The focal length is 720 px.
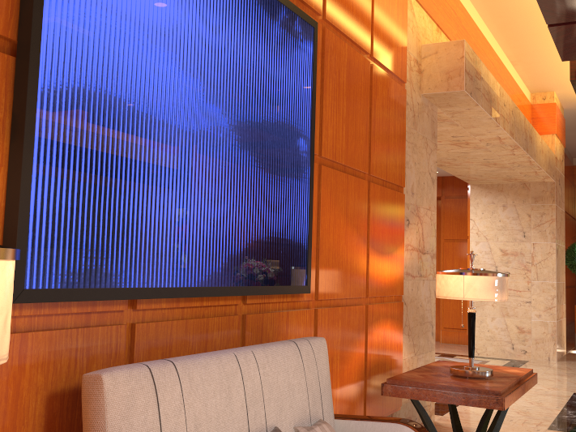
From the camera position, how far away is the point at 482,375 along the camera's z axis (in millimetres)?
4583

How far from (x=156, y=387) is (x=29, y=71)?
1029 millimetres

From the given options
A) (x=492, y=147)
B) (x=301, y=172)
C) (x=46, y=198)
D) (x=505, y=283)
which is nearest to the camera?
(x=46, y=198)

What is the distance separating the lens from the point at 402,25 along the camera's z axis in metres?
5.40

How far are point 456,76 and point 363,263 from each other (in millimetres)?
2113

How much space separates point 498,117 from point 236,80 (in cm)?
468

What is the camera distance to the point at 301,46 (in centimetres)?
369

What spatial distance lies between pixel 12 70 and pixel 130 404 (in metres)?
1.04

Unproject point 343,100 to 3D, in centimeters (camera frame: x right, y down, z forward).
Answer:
(33, -69, 433)

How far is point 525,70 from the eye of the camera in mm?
10313

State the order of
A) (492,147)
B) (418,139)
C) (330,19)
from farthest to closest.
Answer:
(492,147) → (418,139) → (330,19)

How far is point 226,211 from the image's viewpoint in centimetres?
301

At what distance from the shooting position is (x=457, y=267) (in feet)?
43.4

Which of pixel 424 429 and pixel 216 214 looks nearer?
pixel 216 214

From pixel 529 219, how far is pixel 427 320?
6030mm

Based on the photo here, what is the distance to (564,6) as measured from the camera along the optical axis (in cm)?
543

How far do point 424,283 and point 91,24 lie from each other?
4339 mm

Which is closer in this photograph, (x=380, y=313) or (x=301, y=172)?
(x=301, y=172)

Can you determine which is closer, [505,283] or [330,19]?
[330,19]

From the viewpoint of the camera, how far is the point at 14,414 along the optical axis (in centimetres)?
206

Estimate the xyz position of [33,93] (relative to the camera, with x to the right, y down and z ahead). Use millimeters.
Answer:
(-736, -354, 2037)

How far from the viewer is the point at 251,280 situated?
10.5 feet

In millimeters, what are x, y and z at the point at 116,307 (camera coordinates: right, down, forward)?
(-591, 315, 2457)
